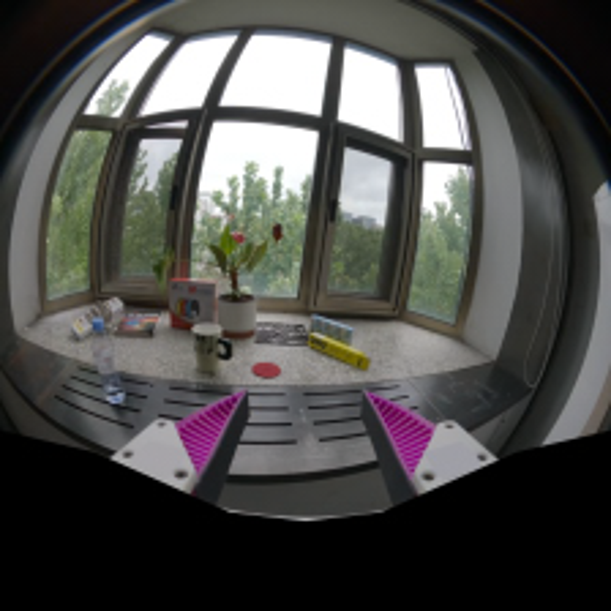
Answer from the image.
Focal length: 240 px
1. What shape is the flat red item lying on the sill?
Round, like a disc.
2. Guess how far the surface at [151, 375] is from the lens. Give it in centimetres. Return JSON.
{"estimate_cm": 57.1}
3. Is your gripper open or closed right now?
My gripper is open, with a wide gap between its fingers.
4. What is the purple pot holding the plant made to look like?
The pot is white, not purple.
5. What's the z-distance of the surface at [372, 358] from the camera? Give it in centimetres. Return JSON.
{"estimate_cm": 89.6}
